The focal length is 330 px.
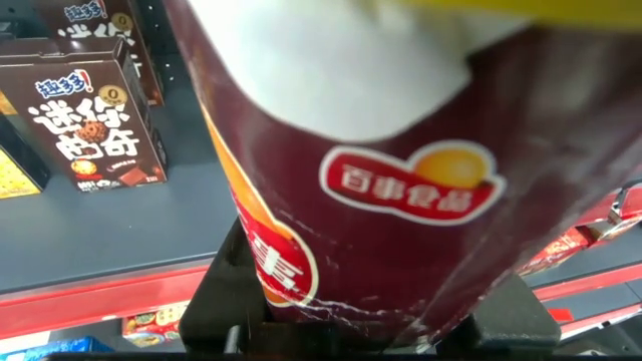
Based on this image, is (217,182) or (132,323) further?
(132,323)

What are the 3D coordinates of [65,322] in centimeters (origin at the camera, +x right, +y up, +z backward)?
(-22.9, -12.4, -29.8)

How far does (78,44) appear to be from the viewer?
26.8cm

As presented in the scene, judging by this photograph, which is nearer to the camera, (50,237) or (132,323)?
(50,237)

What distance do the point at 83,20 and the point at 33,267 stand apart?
25.3 cm

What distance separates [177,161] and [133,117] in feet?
0.323

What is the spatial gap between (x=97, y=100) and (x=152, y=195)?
11.5 cm

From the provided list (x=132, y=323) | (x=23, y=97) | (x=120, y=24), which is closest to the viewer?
(x=23, y=97)

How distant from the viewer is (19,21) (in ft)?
1.211

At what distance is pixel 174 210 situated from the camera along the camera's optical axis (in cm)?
34.9

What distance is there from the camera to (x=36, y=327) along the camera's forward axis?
0.964ft

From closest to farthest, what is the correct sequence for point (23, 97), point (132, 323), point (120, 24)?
point (23, 97) → point (120, 24) → point (132, 323)

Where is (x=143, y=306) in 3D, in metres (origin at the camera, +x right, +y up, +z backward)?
(-0.165, -0.114, -0.310)

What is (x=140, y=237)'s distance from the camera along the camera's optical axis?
0.325m

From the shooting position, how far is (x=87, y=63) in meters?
0.255

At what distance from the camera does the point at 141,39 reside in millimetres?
381

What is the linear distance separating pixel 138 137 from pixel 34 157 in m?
0.121

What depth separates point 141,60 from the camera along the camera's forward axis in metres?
0.397

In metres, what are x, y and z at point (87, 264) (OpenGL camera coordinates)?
(-0.213, -0.074, -0.304)

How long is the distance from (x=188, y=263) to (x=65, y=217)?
0.453ft

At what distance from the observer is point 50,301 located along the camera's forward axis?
11.22 inches

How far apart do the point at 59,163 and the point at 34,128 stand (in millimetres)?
44
